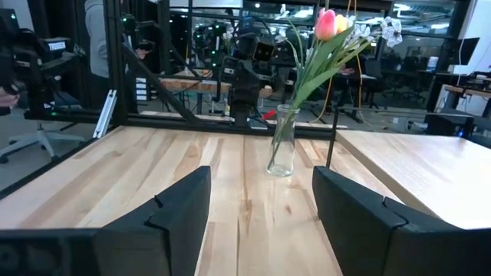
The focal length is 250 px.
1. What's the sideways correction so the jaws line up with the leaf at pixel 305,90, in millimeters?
right by 100
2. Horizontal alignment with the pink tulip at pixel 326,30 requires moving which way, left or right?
right
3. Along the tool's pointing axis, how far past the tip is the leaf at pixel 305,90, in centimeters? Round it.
36
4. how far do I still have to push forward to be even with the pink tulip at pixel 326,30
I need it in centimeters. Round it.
32
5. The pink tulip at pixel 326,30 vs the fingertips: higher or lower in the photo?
higher
